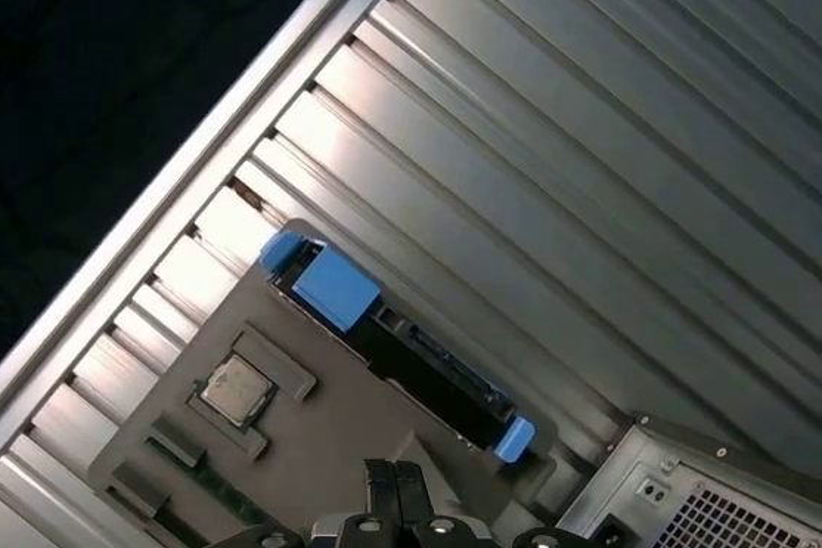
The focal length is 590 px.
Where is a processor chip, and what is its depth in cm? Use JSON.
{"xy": [236, 389], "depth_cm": 34.9}
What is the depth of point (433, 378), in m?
0.216
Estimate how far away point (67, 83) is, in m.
1.159
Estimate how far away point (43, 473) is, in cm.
35.9
